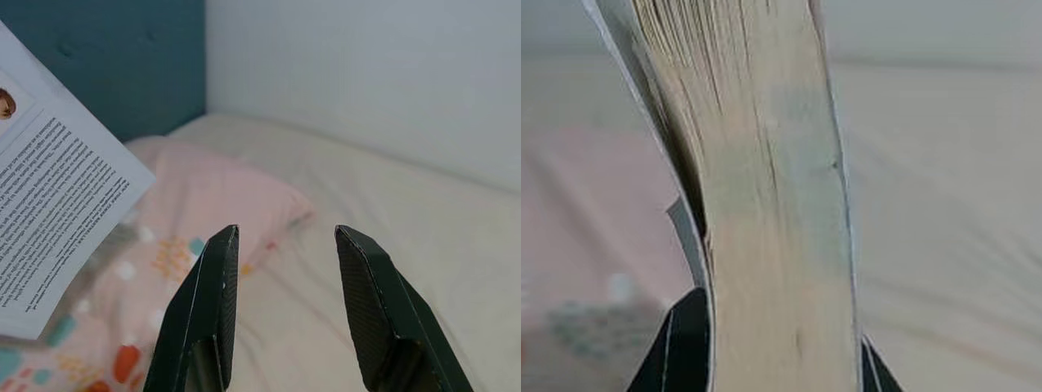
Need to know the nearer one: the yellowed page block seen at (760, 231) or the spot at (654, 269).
The yellowed page block seen at (760, 231)
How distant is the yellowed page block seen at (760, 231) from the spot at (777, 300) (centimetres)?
0.9 cm
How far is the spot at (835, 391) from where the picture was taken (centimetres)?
7.5 cm
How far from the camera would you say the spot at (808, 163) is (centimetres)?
8.5 cm
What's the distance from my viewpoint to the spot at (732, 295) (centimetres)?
8.0 cm
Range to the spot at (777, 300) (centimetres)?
7.9 cm
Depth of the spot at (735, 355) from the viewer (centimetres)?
7.6 cm
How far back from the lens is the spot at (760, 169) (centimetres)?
8.6 cm
